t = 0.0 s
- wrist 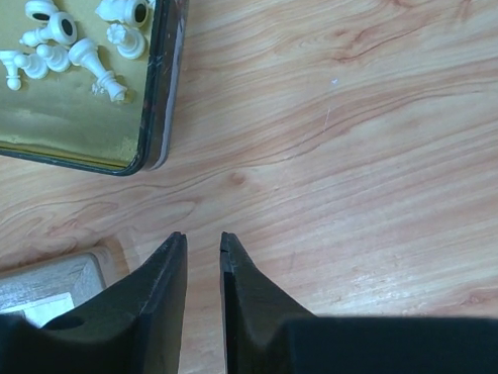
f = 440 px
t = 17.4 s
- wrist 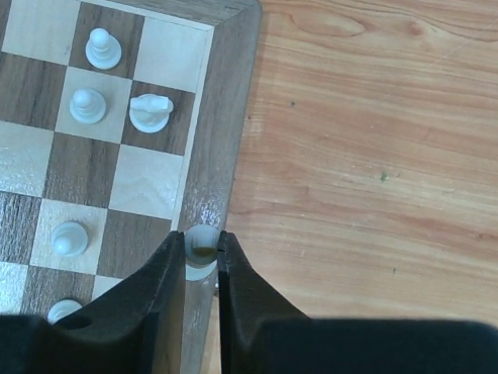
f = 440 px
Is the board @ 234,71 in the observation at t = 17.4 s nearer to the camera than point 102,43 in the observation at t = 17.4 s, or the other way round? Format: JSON {"estimate": "point 102,43 in the observation at t = 17.4 s"}
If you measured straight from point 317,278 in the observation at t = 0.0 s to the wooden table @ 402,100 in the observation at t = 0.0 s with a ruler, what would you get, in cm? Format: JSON {"estimate_cm": 11.9}
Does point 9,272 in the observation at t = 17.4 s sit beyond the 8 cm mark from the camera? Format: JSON {"estimate": true}
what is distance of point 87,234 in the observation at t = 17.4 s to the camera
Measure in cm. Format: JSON {"estimate_cm": 19.3}
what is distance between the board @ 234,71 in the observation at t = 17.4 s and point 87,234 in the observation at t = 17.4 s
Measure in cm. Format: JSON {"estimate_cm": 10.3}
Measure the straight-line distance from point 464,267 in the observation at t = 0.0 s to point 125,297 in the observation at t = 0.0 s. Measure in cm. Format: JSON {"estimate_cm": 23.8}
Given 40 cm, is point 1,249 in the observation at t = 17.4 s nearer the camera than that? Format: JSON {"estimate": true}
